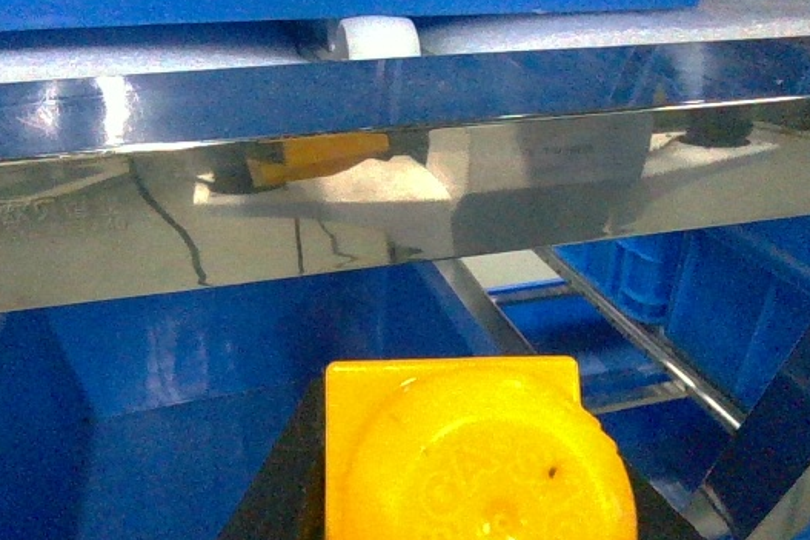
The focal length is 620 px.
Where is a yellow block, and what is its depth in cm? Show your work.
Position in the image: (481, 490)
Edge pixels: (325, 487), (630, 487)
Apparent size = 630 - 325 = 305 px
Real size: about 3.3 cm
Distance from the camera = focal length * real size / apparent size = 620 * 3.3 / 305 = 6.7 cm
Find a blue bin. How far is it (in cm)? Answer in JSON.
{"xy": [99, 466], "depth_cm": 56.1}
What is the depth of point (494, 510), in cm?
6.2
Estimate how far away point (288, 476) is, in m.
0.07
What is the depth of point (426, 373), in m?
0.07
